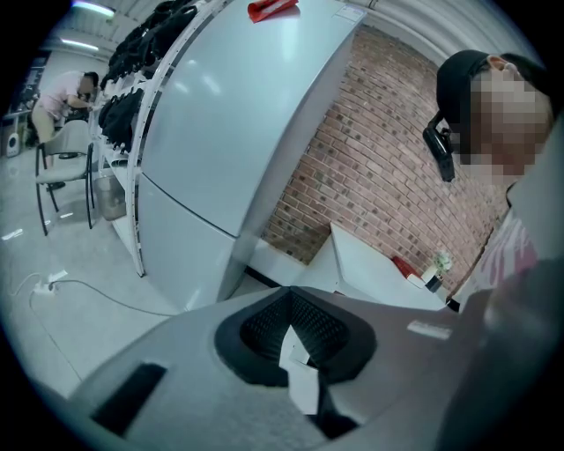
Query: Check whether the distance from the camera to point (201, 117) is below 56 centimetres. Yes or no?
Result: Yes
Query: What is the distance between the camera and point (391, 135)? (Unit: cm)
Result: 63.5 centimetres
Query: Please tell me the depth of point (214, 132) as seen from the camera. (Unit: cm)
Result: 26.6 centimetres
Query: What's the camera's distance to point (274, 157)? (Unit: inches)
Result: 11.3 inches
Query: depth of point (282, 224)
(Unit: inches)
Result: 38.0 inches
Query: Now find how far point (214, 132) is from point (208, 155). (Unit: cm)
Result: 5.9 centimetres
